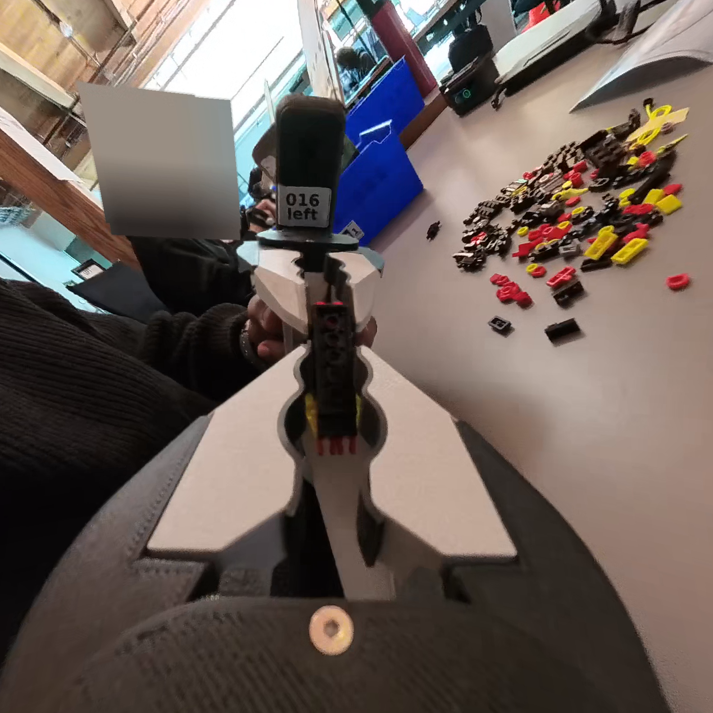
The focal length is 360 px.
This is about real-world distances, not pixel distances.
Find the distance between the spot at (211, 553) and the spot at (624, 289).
24.4 cm

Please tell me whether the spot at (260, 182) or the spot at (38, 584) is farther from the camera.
the spot at (260, 182)

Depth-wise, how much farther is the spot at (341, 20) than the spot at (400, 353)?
451.8 cm

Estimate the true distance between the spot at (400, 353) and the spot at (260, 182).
91.7 cm

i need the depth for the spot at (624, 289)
21.6 cm

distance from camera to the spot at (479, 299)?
29.9 cm

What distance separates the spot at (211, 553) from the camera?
5.9 cm

